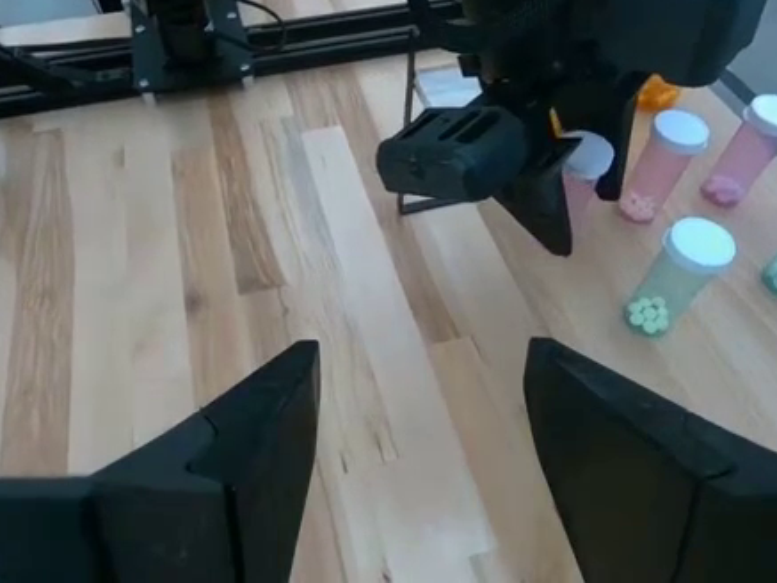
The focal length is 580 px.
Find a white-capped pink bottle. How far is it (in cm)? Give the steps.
Position in the image: (680, 132)
Edges: (641, 223), (689, 112)
Apparent size = √((689 − 641)² + (223 − 112)²) = 121 px
Actual size ≈ 6.4 cm
Distance from the camera = focal length × actual size ÷ apparent size = 580 × 6.4 ÷ 121 = 30.7 cm
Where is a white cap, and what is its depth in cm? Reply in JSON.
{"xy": [701, 246], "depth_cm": 23.9}
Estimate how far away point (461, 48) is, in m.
0.247
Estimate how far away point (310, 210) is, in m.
0.529
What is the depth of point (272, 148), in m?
0.578
